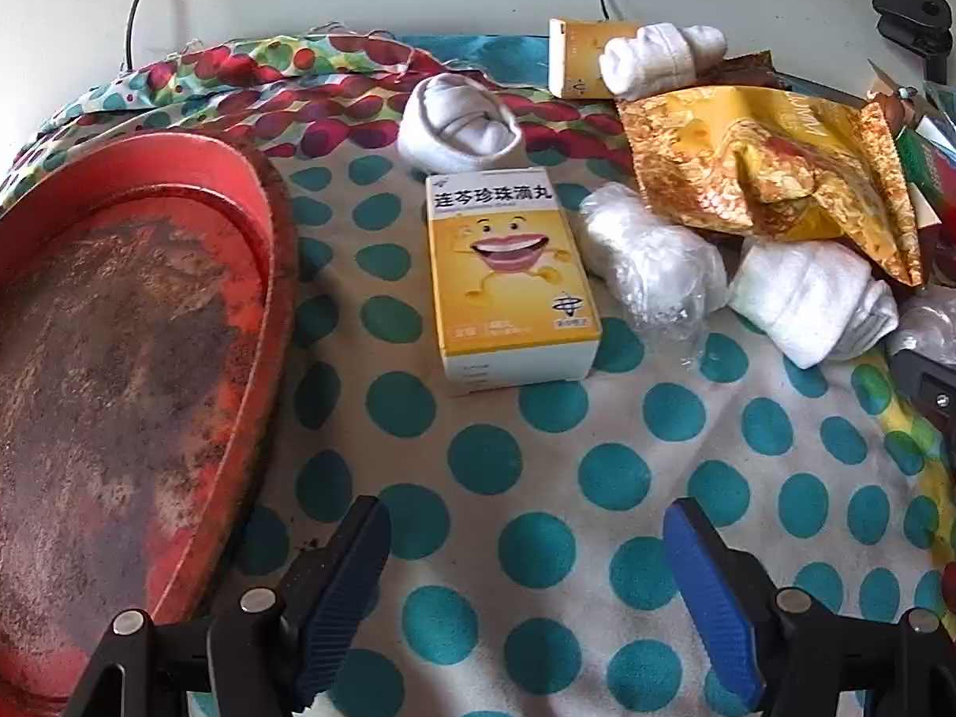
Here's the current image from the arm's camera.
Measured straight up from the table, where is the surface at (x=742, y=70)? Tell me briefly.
Measured up from the table, the surface at (x=742, y=70) is at 0.055 m.
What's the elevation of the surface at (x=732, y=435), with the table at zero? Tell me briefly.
Relative to the table, the height of the surface at (x=732, y=435) is 0.000 m.
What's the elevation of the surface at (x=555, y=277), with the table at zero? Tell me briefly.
The surface at (x=555, y=277) is 0.028 m above the table.
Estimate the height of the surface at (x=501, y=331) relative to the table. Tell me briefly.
Relative to the table, the height of the surface at (x=501, y=331) is 0.028 m.
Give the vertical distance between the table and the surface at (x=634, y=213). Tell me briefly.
Relative to the table, the height of the surface at (x=634, y=213) is 0.036 m.
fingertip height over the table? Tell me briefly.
The tool tip's height over the table is 0.021 m.
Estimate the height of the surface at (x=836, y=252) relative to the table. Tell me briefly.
Relative to the table, the height of the surface at (x=836, y=252) is 0.045 m.
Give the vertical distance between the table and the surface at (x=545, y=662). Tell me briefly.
Measured up from the table, the surface at (x=545, y=662) is at 0.000 m.
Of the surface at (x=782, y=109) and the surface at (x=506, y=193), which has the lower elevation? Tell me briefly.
Of the surface at (x=782, y=109) and the surface at (x=506, y=193), the surface at (x=506, y=193) is lower.
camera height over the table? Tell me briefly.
The camera is 0.152 m above the table.
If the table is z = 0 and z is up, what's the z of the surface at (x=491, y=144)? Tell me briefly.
Measured up from the table, the surface at (x=491, y=144) is at 0.028 m.
